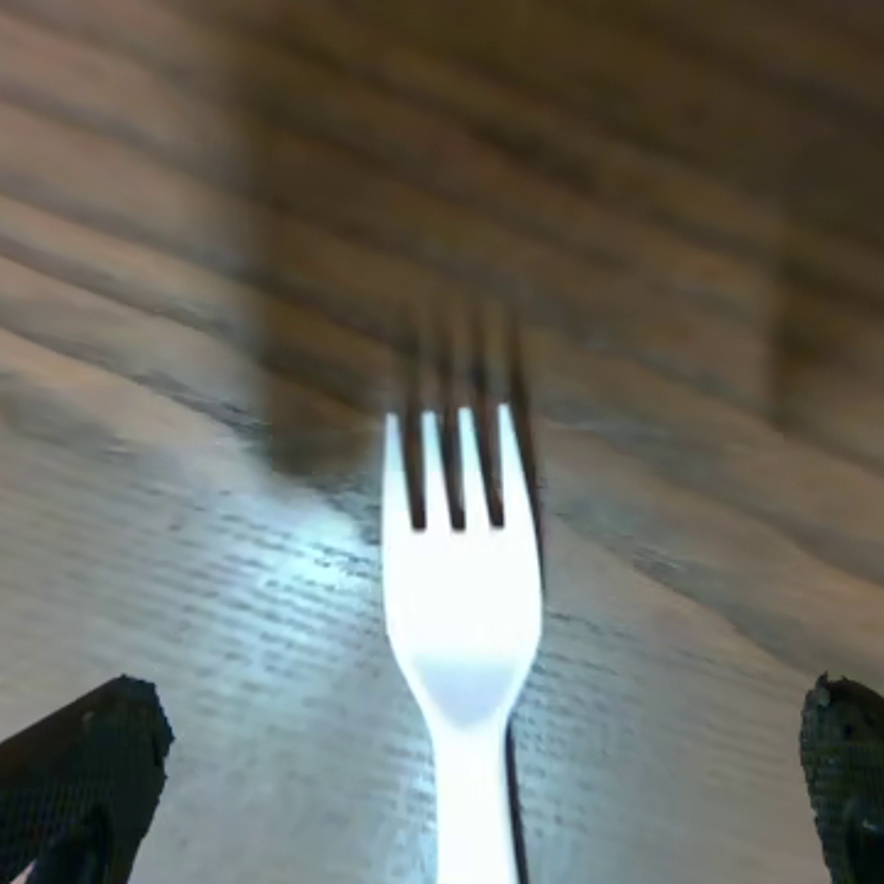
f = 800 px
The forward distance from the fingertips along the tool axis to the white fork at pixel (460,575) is 3 centimeters.
